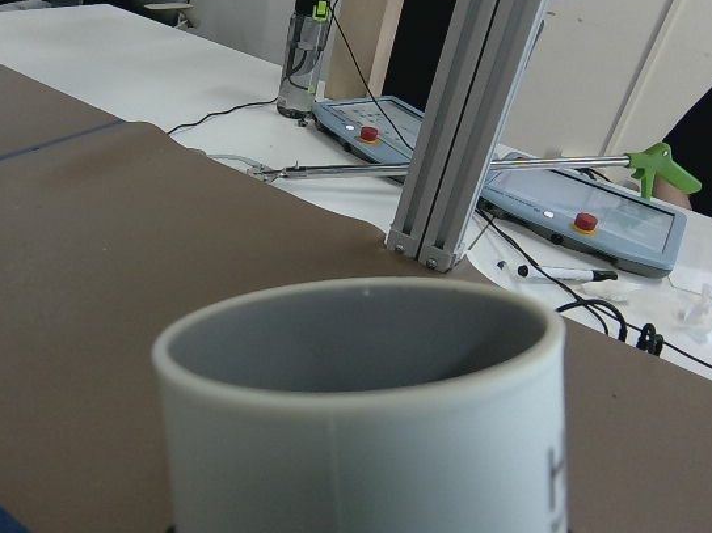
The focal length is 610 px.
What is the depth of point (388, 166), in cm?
92.0
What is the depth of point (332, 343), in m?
0.17
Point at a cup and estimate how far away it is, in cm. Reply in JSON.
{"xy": [357, 405], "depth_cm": 8.9}
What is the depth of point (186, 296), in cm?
47.2
